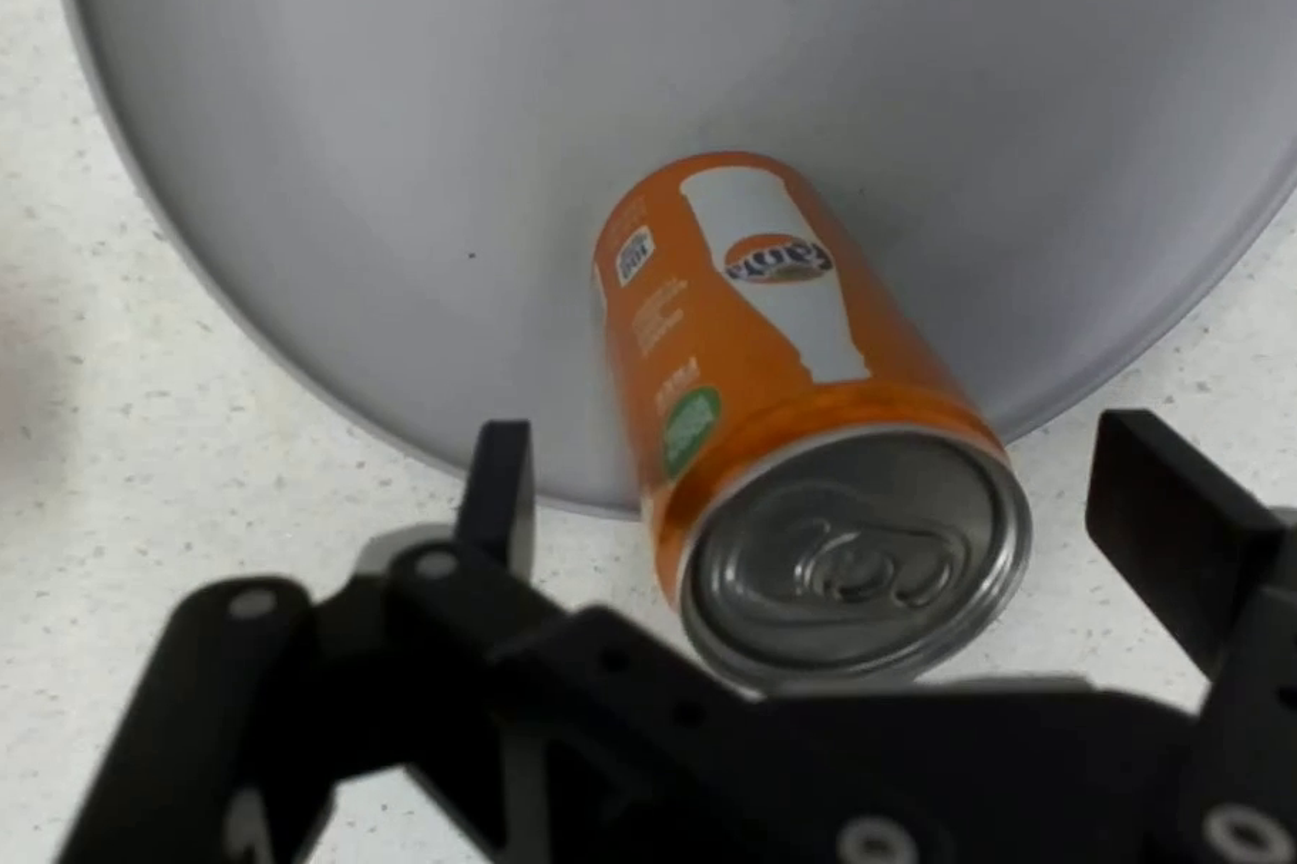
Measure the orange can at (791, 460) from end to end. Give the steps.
Real size ~ 10.4 cm
Edges: (619, 202), (928, 665)
Size in pixels = sqrt((928 - 619)**2 + (665 - 202)**2) = 557 px
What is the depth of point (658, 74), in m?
0.220
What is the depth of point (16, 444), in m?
0.245
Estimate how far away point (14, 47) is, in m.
0.203
